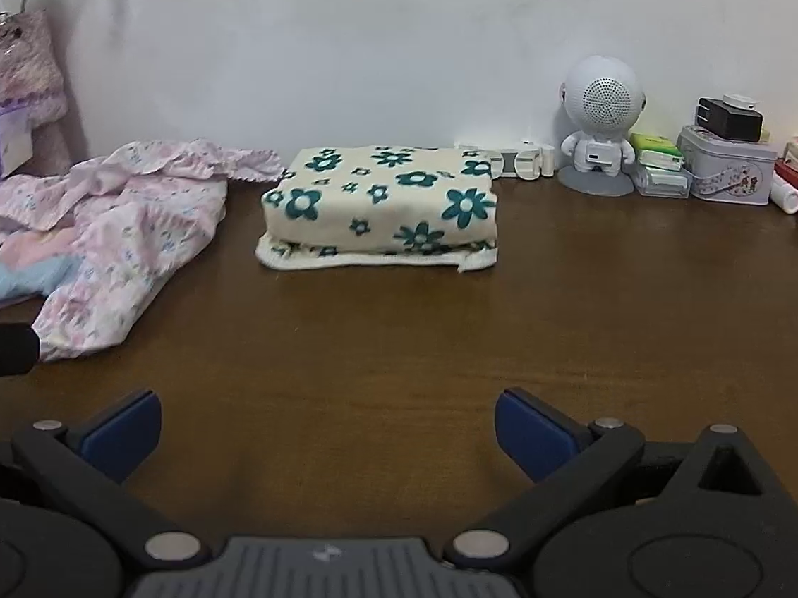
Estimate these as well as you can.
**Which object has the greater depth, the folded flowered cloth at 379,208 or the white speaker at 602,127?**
the white speaker

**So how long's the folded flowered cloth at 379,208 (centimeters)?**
~16.2 cm

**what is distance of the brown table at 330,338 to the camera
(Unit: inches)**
~12.2 in

